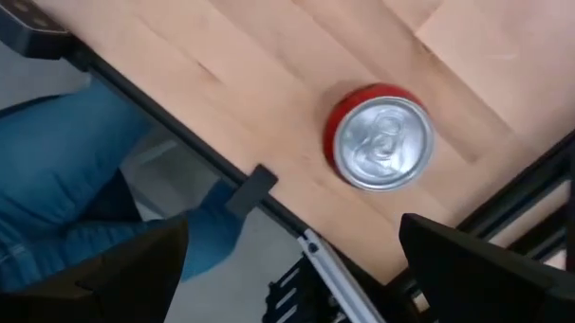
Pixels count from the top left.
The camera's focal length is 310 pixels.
the can at (x=378, y=141) depth along approach from the jaw tips (cm) = 5.6
wrist cam up-down from the gripper axis to the can at (x=378, y=141) (cm) = 1.6 up
the can at (x=378, y=141) sideways correction (cm) = 4.5 right
